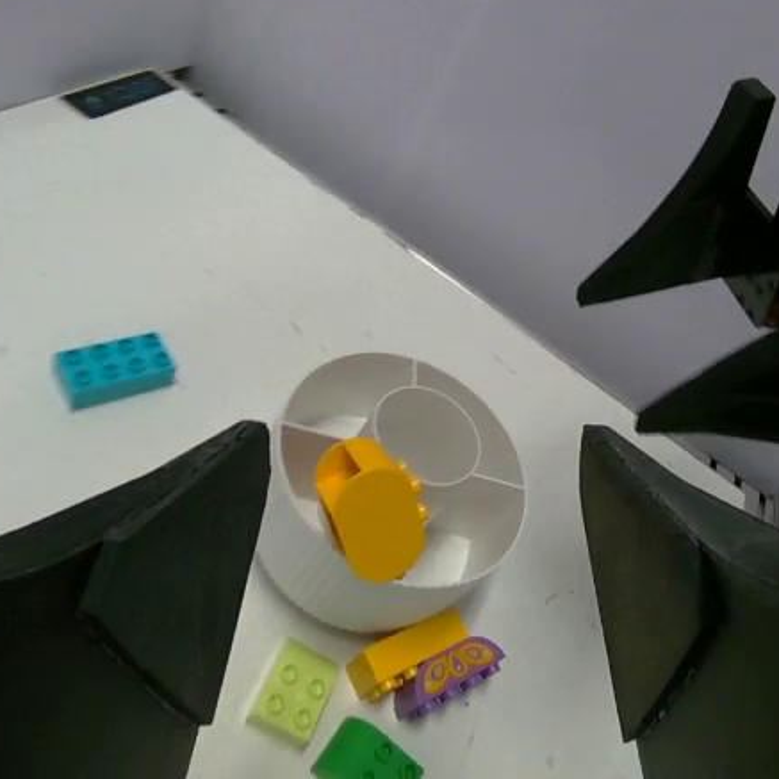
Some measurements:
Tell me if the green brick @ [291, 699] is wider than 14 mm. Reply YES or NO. YES
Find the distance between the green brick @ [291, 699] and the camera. It's 354 mm away.
